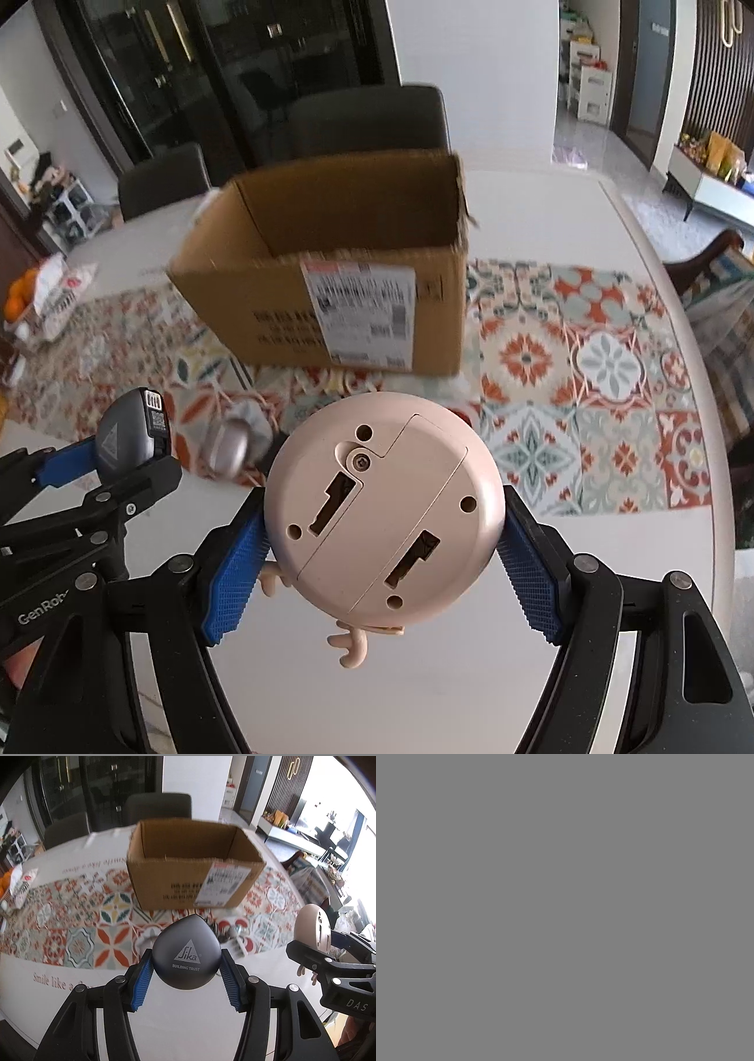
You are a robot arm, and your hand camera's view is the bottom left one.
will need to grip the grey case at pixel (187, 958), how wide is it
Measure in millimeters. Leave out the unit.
51
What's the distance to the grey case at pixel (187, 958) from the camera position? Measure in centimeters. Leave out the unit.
9.7
